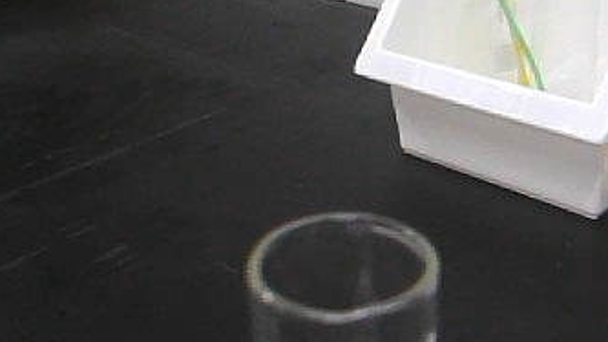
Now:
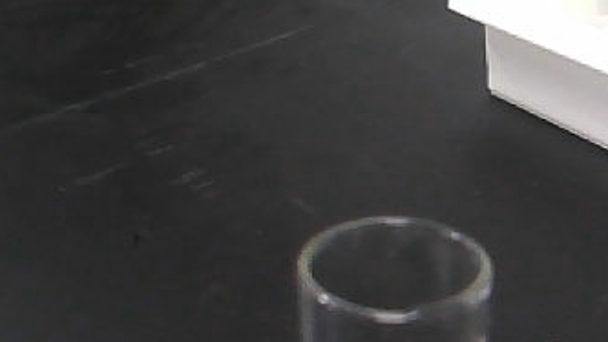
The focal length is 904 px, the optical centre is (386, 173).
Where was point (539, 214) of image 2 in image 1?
[456, 256]
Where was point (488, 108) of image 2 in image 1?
[402, 165]
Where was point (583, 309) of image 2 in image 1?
[502, 337]
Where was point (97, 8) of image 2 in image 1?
[16, 108]
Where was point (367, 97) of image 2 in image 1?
[287, 167]
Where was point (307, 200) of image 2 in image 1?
[231, 263]
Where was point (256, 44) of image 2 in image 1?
[175, 128]
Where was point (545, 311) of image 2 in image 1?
out of view
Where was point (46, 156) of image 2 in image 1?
out of view
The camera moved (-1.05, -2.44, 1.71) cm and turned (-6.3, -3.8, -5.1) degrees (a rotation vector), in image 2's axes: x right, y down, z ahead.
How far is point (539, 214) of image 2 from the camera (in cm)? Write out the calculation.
Same point in image 1: (456, 256)
Lens distortion: small
With the camera's turn undone = (456, 256) rotated by (6.3, 3.8, 5.1) degrees = (513, 165)
Disparity in y = 165 − 214 = -49 px
Pixels from centre = 165 − 173 = -8 px
Depth = (focal length × move down − pixels from centre × move ahead) / disparity = (904 × (-2.44) − (-8) × 1.71) / (-49) = (-2205.76 − (-13.68)) / (-49) = -2192.08 / (-49) = 44.7 cm
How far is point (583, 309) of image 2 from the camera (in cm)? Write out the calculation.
Same point in image 1: (502, 337)
Lens distortion: small
With the camera's turn undone = (502, 337) rotated by (6.3, 3.8, 5.1) degrees = (551, 249)
Disparity in y = 249 − 309 = -60 px
Pixels from centre = 249 − 173 = 76 px
Depth = (focal length × move down − pixels from centre × move ahead) / disparity = (904 × (-2.44) − 76 × 1.71) / (-60) = (-2205.76 − 129.96) / (-60) = -2335.72 / (-60) = 38.9 cm
